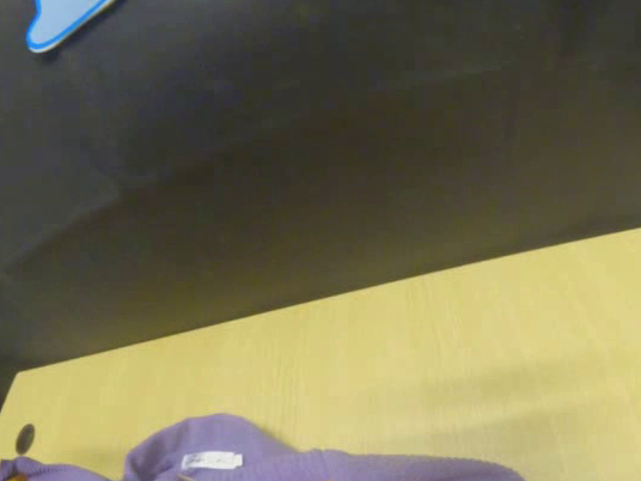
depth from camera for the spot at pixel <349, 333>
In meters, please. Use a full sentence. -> The estimated depth of the spot at pixel <349, 333> from the camera is 0.303 m.
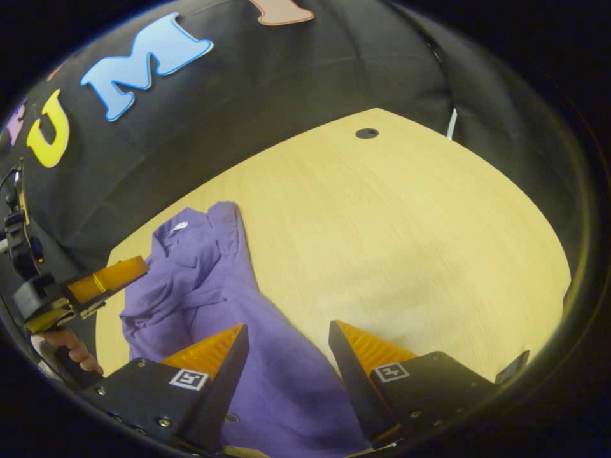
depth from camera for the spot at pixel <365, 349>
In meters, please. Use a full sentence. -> The estimated depth of the spot at pixel <365, 349> from the camera is 0.096 m.
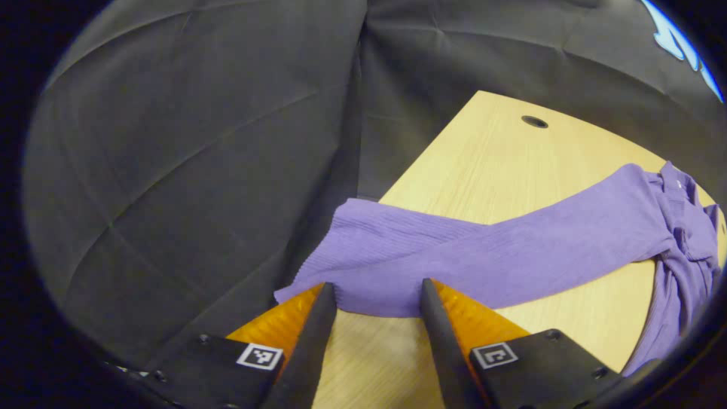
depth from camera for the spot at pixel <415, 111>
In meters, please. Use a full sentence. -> The estimated depth of the spot at pixel <415, 111> from the camera is 0.842 m.
